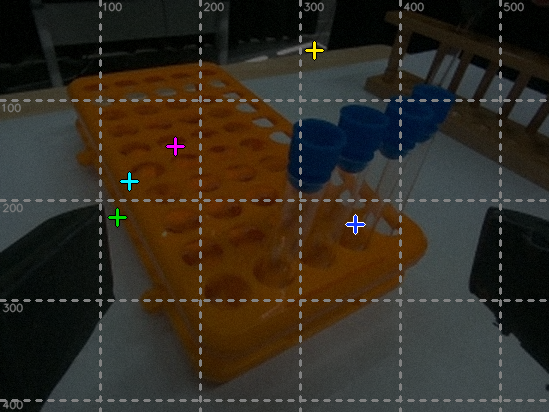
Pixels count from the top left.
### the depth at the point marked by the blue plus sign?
around 0.171m

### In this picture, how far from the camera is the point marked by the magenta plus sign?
around 0.230m

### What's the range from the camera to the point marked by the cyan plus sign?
around 0.191m

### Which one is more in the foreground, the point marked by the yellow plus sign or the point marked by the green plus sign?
the point marked by the green plus sign

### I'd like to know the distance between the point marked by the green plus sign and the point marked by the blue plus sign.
around 0.154m

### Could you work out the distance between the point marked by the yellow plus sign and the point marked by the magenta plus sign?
around 2.403m

